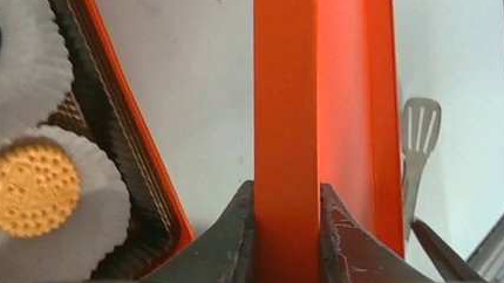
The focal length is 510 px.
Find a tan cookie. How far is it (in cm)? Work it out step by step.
Location: (31, 180)
Endpoints: (5, 152), (54, 229)
Span in pixels = √((54 - 5)² + (229 - 152)²) = 91 px
True span ≈ 4.9 cm
Depth = focal length · true span / span in pixels = 510 · 4.9 / 91 = 27.5 cm
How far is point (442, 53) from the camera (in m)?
0.56
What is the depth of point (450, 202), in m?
0.63
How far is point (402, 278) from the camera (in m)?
0.08
